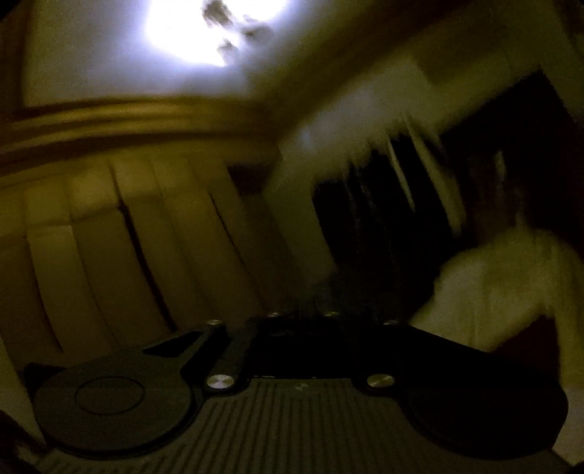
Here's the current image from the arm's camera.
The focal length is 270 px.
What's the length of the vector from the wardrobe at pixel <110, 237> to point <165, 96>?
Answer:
115.8 cm
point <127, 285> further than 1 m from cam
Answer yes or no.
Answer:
yes
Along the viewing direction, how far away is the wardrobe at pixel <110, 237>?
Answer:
150.7 cm
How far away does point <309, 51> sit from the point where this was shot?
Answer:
201.5 cm
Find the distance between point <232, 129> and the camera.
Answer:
243.5 cm
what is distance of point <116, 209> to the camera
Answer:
159.9 cm
